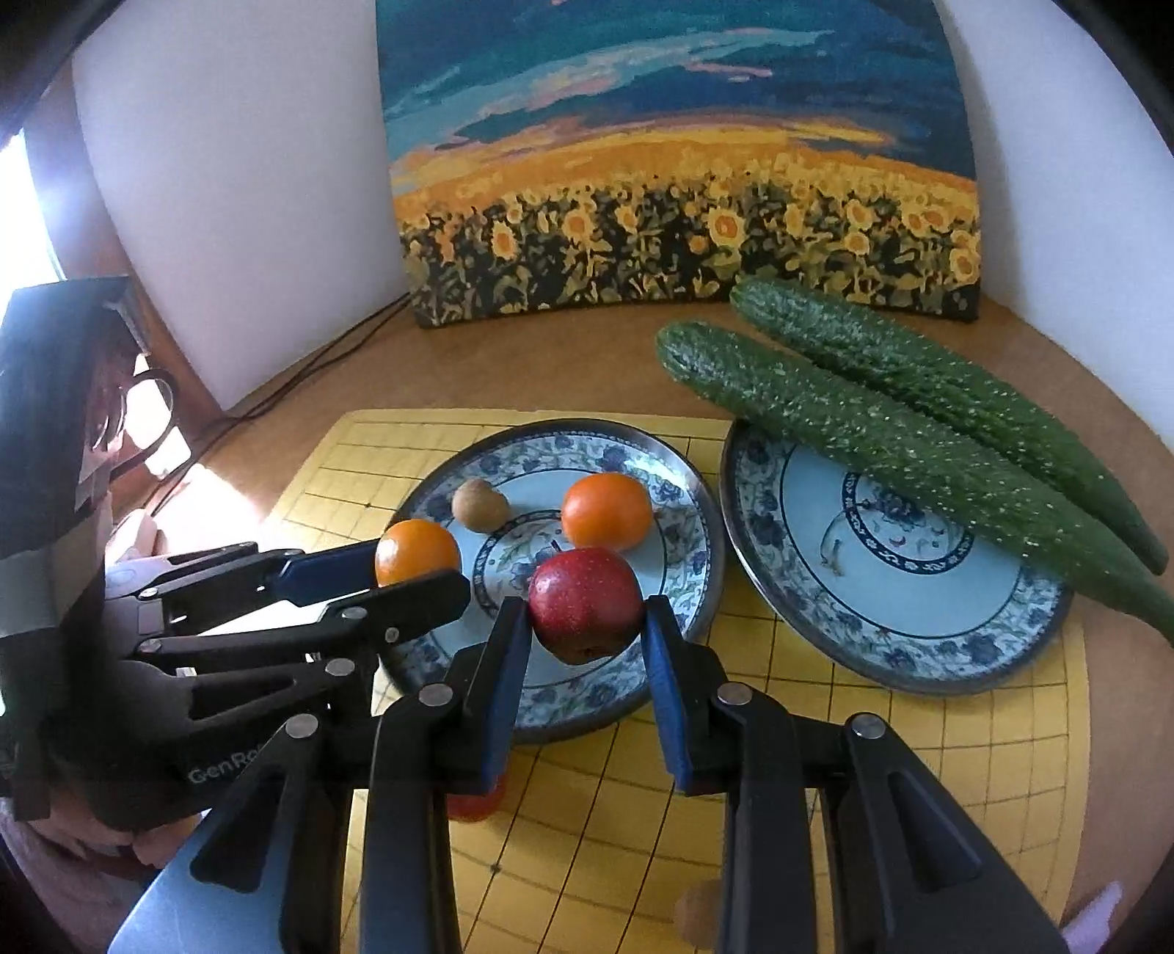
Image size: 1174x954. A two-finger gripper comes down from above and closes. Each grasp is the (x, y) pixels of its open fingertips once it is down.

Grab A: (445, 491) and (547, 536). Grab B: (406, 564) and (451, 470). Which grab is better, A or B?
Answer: A

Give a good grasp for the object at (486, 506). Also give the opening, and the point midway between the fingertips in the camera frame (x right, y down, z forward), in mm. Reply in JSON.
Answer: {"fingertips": [[469, 556], [503, 485]], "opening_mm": 40, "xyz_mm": [-45, 11, 197]}

